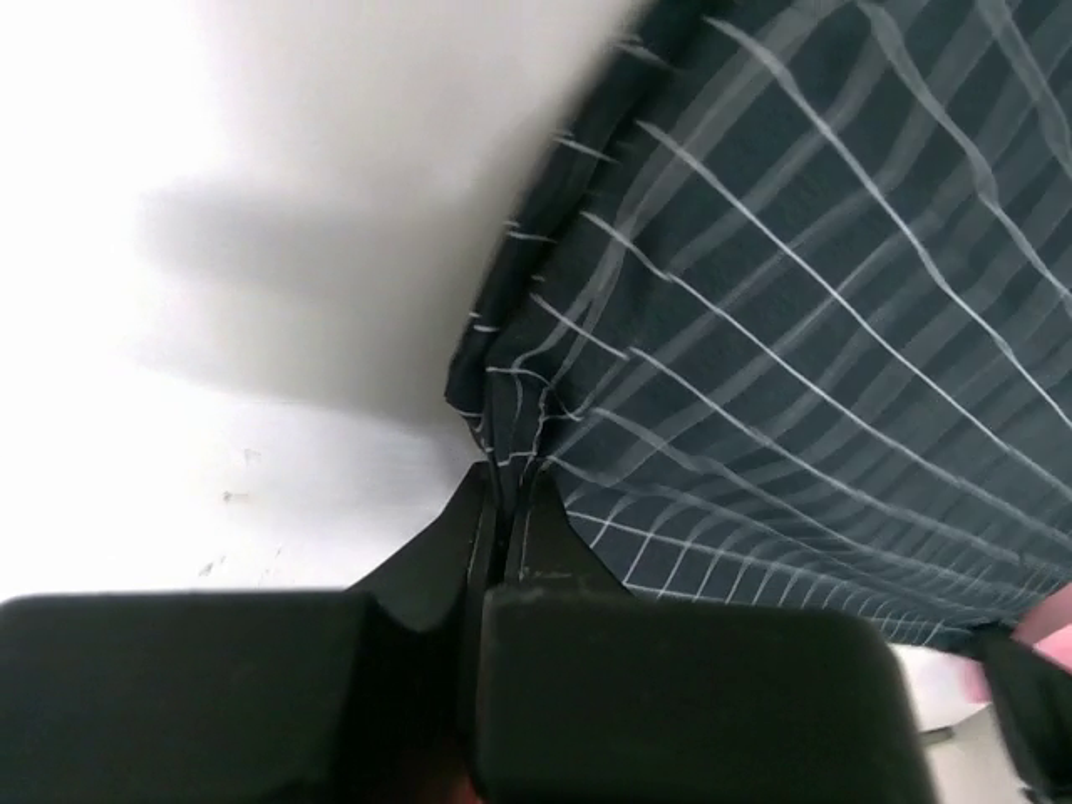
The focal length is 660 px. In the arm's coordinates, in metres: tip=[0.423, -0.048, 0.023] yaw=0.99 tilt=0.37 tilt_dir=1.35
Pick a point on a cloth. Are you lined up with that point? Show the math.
Cloth: pixel (773, 325)
Spot straight below the gripper: (496, 451)
Offset right in the image ≈ 0.065 m
Offset up in the image ≈ 0.025 m
Image right, in the arm's axes = (cos(yaw), sin(yaw)) = (cos(0.99), sin(0.99)) = (0.549, 0.836)
Image up, in the arm's axes = (-sin(yaw), cos(yaw)) = (-0.836, 0.549)
Move = offset right × image right + offset up × image up = 0.065 × (0.549, 0.836) + 0.025 × (-0.836, 0.549) = (0.015, 0.068) m
Target = tip + move = (0.423, -0.048) + (0.015, 0.068) = (0.438, 0.020) m
Distance to move = √(0.015² + 0.068²) = 0.070 m
Lined up (within 0.02 m)? 0.070 ≥ 0.02, so no
